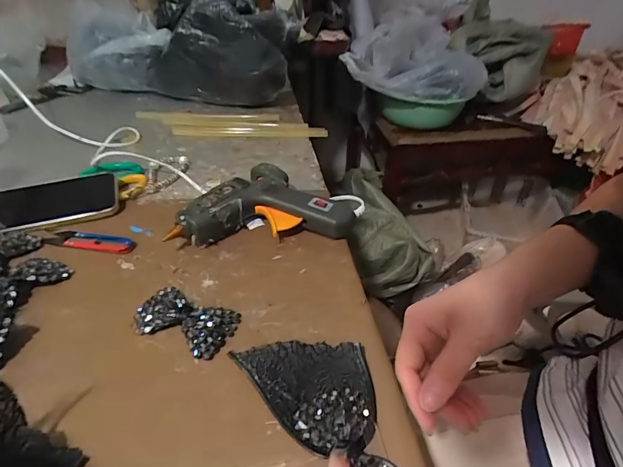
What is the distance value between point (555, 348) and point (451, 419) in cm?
31.8

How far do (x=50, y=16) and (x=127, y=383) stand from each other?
0.93 meters

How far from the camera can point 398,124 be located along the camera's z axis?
116.6 cm

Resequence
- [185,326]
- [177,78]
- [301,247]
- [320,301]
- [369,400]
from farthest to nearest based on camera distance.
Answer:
[177,78], [301,247], [320,301], [185,326], [369,400]

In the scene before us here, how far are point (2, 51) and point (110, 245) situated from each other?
702 millimetres

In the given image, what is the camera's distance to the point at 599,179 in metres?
1.34

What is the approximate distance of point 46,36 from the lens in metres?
0.93

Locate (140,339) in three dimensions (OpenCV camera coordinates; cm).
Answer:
(-15.5, 9.6, 35.6)

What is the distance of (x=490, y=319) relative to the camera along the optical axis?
0.29m

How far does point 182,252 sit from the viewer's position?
44.6 centimetres

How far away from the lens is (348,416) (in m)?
0.29

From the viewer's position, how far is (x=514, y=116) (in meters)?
1.29

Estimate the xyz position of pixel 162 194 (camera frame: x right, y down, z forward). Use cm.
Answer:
(-20.5, -5.4, 54.3)

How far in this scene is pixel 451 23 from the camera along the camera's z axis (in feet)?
4.19

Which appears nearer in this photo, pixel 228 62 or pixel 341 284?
pixel 341 284

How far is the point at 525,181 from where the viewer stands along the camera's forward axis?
64.55 inches

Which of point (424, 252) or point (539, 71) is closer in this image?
point (424, 252)

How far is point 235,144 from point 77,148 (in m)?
0.26

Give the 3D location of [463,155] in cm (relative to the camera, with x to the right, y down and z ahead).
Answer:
(51.2, -26.2, 132.2)

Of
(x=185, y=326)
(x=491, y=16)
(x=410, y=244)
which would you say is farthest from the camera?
(x=491, y=16)

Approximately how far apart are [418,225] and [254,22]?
3.397 feet

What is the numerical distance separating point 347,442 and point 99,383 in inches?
8.12

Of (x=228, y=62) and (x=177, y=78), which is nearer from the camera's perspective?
(x=228, y=62)
